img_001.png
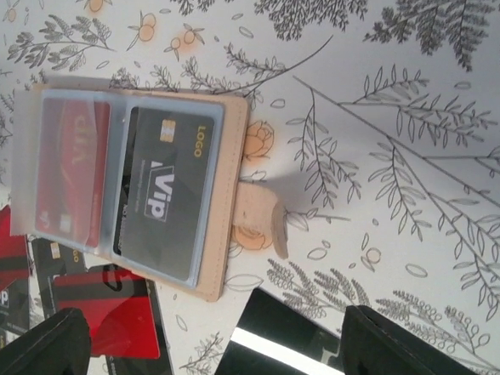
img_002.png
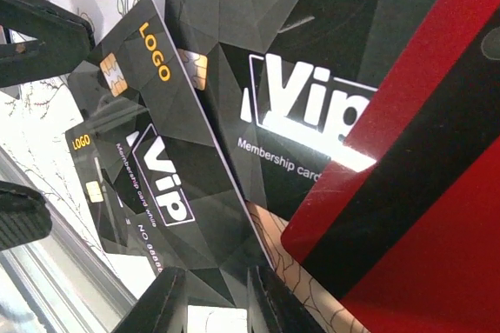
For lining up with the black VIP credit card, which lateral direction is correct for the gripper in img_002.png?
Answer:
Left.
